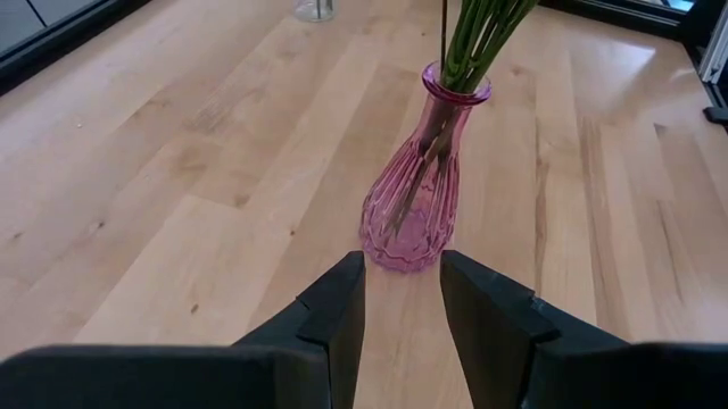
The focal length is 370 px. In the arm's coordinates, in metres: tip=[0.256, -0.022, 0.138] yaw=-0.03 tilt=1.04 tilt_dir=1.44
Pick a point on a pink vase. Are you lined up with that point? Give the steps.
Pink vase: at (411, 202)
Spot straight below the gripper: (343, 392)
Error right in the picture: about 0.030 m
Error up in the picture: about 0.096 m
Picture right, in the arm's axes = (cos(yaw), sin(yaw)) = (cos(-0.03), sin(-0.03)) = (1.000, -0.030)
Picture up, in the arm's axes = (-sin(yaw), cos(yaw)) = (0.030, 1.000)
Move = error right * picture right + error up * picture up = 0.030 * (1.000, -0.030) + 0.096 * (0.030, 1.000) = (0.033, 0.095) m
Goal = tip + move = (0.256, -0.022) + (0.033, 0.095) = (0.289, 0.073) m
Distance to move = sqrt(0.033^2 + 0.095^2) = 0.101 m
Lined up (within 0.02 m)? 0.101 >= 0.02, so no
